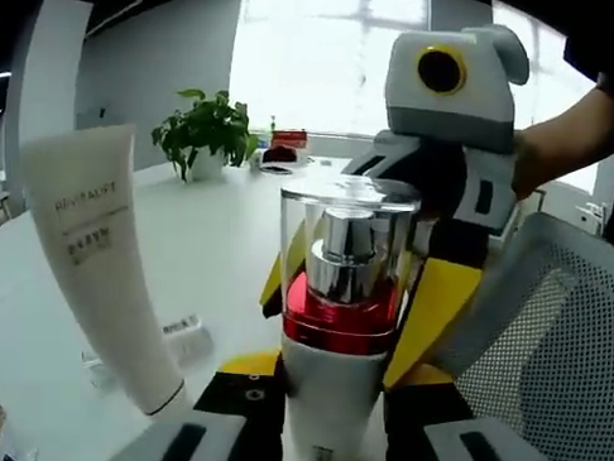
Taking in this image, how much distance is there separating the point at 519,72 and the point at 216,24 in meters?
2.871

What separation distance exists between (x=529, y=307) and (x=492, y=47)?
0.180 m

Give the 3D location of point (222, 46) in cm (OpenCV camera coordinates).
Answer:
(-84.4, -175.8, 202.0)

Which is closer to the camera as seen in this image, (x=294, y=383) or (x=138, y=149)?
(x=294, y=383)

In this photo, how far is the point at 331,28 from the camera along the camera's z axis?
1914 millimetres

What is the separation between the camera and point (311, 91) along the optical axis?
2.158m

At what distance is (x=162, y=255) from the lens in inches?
14.67

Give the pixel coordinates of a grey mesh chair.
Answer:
(576, 379)

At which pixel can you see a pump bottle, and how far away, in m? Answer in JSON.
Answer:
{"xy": [348, 268], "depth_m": 0.072}

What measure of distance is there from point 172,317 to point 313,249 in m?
0.244

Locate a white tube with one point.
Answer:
(97, 259)

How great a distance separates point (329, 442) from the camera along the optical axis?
9.3cm

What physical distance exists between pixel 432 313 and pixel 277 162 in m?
1.432

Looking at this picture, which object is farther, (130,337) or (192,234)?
(192,234)

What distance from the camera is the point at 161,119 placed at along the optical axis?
2.300 metres

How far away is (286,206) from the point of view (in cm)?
7.6

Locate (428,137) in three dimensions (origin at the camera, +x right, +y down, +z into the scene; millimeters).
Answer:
(70, -56, 138)

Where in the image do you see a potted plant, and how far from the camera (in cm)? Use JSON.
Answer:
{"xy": [206, 129], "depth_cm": 78.8}

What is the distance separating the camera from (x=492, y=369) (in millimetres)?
153

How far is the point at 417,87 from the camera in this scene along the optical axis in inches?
4.74

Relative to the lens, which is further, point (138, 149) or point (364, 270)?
point (138, 149)
